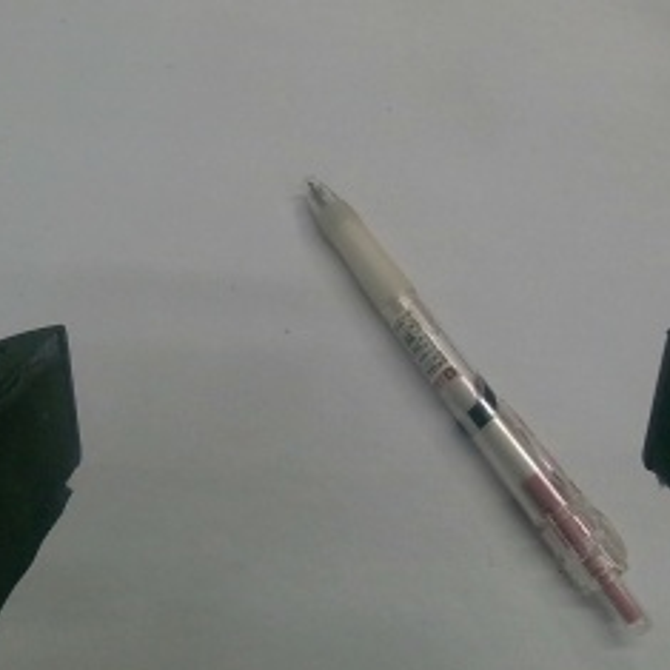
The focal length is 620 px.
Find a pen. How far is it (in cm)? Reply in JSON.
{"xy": [580, 534], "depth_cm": 14.3}
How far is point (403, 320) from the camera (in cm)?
17.4
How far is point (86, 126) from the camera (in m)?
0.212
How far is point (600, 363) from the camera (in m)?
0.187
